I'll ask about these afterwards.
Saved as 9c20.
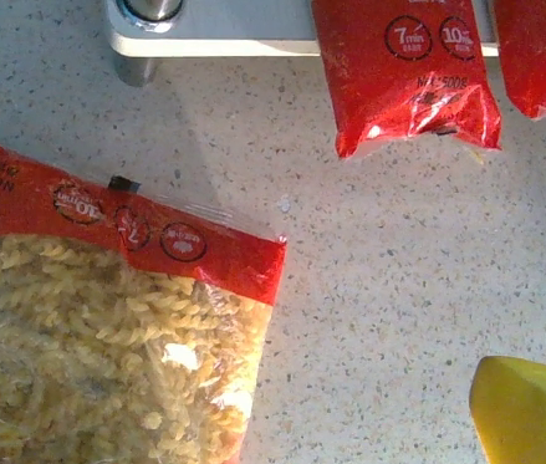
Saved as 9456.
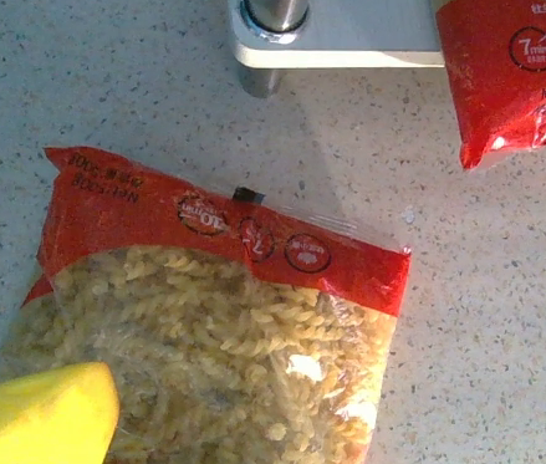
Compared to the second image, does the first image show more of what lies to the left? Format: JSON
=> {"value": "no"}
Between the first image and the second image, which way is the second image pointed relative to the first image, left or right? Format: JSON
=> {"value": "left"}
